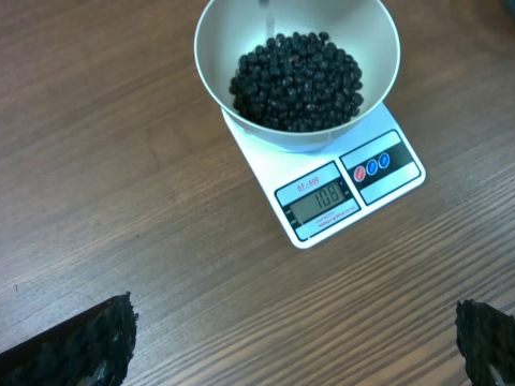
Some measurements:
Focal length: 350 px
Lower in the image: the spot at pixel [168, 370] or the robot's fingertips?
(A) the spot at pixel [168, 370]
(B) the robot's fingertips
(A)
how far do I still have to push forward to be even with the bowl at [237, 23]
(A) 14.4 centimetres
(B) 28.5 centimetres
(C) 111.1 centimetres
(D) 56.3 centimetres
(B)
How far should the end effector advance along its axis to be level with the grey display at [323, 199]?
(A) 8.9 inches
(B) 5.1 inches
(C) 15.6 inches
(A)
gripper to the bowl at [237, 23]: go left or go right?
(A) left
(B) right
(A)
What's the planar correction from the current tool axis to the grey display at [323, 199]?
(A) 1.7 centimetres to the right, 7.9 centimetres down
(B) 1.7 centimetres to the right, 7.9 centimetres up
(A)
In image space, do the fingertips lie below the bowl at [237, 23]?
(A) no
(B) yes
(B)
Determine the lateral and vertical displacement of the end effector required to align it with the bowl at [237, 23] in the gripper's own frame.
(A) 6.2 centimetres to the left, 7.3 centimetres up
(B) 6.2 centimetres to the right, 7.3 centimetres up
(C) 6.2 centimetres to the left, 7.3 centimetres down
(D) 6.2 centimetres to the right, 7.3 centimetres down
(A)
